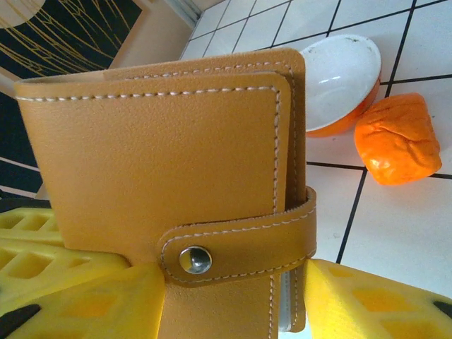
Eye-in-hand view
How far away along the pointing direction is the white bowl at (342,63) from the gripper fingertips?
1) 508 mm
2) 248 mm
2

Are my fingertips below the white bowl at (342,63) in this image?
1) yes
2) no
1

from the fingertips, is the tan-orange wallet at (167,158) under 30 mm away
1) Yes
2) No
2

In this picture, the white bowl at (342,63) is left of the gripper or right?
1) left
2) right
2

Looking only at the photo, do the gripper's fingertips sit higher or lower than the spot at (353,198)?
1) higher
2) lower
2

